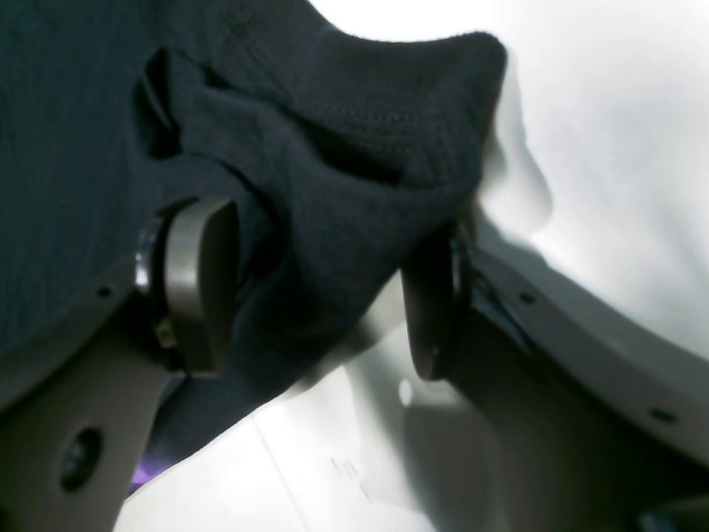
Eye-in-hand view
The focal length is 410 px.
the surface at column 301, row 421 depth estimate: 15.3 centimeters
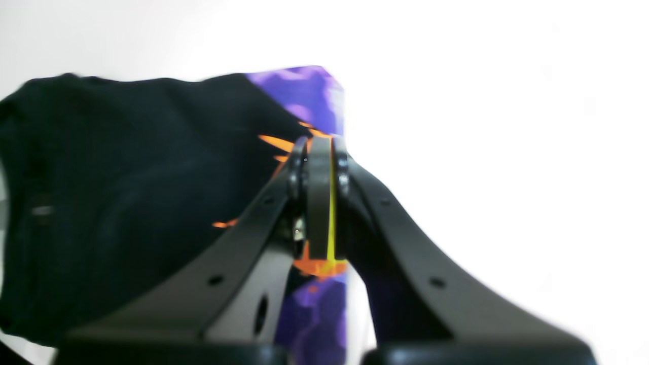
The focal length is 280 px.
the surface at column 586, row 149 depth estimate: 19.0 centimeters
